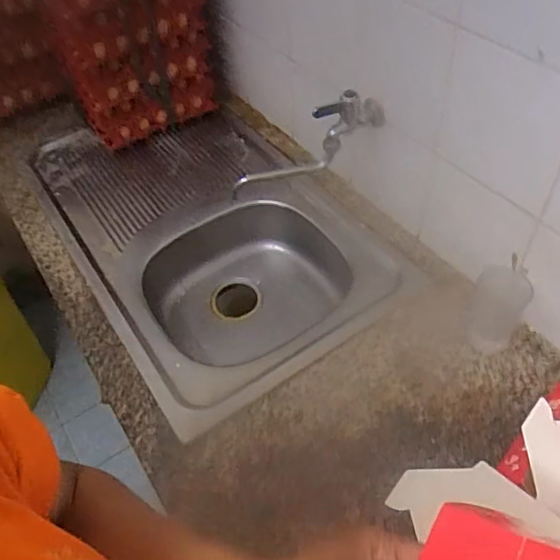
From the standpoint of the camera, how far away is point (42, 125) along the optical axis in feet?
4.527

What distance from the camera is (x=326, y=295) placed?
1145 millimetres

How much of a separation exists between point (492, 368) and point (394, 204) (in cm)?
35.9

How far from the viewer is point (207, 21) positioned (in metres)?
1.204

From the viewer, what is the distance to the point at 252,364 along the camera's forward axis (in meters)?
0.884

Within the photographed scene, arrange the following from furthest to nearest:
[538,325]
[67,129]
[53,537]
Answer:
[67,129], [538,325], [53,537]

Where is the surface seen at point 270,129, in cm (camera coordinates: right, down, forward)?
(-2.3, -35.9, 127.4)

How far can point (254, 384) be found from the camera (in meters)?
0.848

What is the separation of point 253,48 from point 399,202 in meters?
0.569

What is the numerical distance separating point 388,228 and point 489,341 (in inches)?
11.89

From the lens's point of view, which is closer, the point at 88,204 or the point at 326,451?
the point at 326,451

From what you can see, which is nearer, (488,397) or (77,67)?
(488,397)

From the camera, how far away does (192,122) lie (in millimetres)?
1305

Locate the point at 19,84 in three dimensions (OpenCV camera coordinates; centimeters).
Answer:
(-64.8, -48.7, 132.5)

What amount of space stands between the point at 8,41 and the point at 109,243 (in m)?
0.570

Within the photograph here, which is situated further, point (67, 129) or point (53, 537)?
point (67, 129)

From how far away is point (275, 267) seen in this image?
1187 mm

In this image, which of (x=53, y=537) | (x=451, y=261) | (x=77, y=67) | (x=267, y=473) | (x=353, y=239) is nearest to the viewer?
(x=53, y=537)

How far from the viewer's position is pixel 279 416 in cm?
80.2

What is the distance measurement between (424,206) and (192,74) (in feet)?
2.086

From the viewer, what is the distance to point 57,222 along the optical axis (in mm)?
1129

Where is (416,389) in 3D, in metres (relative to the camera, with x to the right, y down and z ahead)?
(0.206, 0.166, 0.806)

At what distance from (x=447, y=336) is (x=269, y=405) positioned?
304 millimetres
